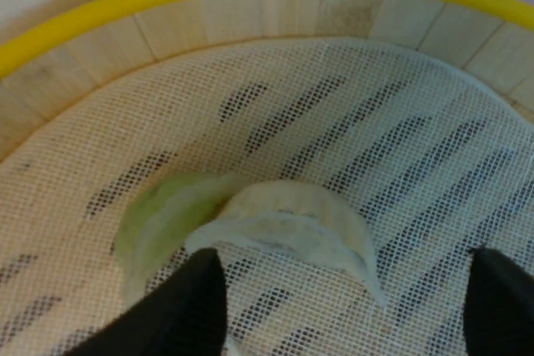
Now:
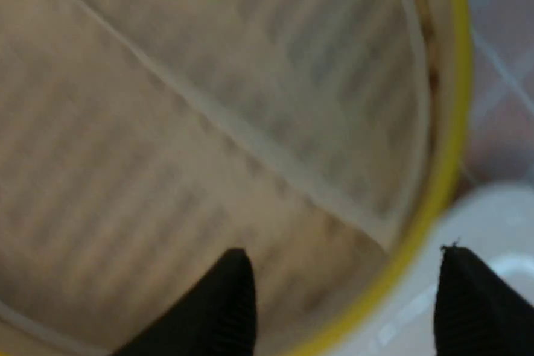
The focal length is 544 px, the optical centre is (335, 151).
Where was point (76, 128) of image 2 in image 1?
out of view
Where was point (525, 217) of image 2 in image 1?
out of view
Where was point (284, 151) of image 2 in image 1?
out of view
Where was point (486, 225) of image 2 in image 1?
out of view
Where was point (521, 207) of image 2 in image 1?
out of view
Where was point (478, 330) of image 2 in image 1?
on the gripper
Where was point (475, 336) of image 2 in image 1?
on the gripper
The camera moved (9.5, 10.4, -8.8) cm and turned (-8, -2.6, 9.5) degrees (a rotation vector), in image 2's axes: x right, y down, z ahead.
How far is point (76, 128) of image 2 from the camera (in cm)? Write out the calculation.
In image 1: out of view, so can't triangulate
Estimated depth ~ 23.2 cm
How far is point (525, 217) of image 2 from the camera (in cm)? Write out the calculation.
In image 1: out of view, so can't triangulate
Estimated depth ~ 23.8 cm
